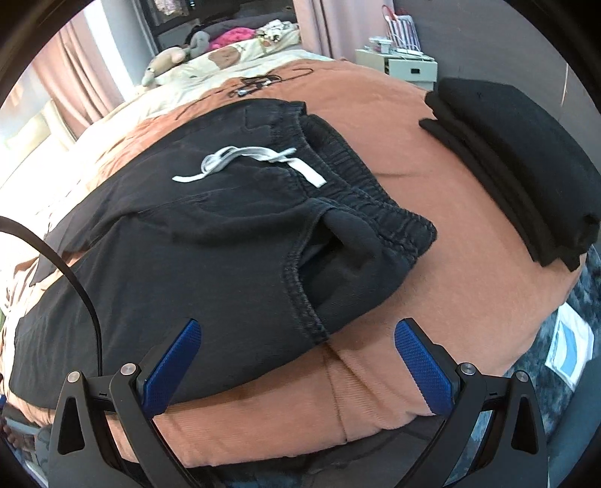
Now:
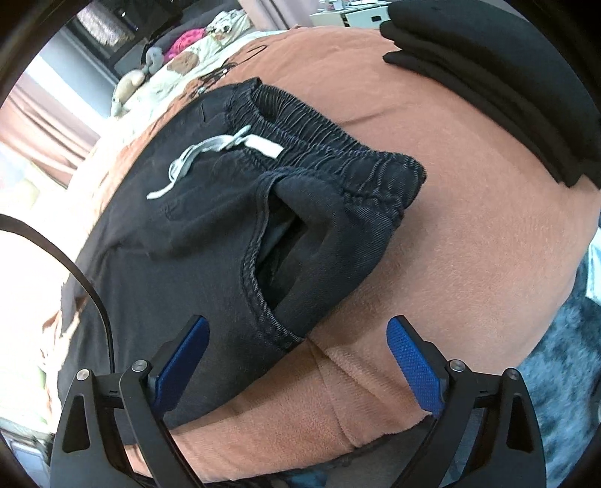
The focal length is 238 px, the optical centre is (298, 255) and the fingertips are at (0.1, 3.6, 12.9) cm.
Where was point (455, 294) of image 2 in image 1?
[438, 328]
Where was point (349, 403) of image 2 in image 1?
[350, 397]
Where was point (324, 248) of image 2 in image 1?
[364, 272]
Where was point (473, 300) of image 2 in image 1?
[450, 334]
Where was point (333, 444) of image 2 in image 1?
[330, 433]
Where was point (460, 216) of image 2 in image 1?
[451, 272]
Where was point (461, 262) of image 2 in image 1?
[445, 305]
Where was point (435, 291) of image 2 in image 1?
[424, 323]
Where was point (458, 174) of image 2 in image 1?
[457, 240]
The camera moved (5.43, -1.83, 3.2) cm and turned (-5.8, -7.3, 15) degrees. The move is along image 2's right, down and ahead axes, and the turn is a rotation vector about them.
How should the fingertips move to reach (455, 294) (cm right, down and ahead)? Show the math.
In image 1: (438, 328)
Lens distortion: too large to triangulate
Depth ~ 15.1 cm
Right of the camera ~ 12.0 cm
Down from the camera ~ 3.0 cm
From the fingertips = (right, down, depth) - fingertips = (12.0, 3.0, 15.1) - (0.1, 3.6, 12.9) = (11.9, -0.6, 2.2) cm
Would closing now pinch that exact spot? no
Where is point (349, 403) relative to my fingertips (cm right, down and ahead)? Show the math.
In image 1: (350, 397)
Lens distortion: too large to triangulate
Depth ~ 15.2 cm
Right of the camera ~ 3.9 cm
Down from the camera ~ 11.3 cm
From the fingertips = (right, down, depth) - fingertips = (3.9, 11.3, 15.2) - (0.1, 3.6, 12.9) = (3.8, 7.7, 2.3) cm
Would closing now pinch that exact spot? no
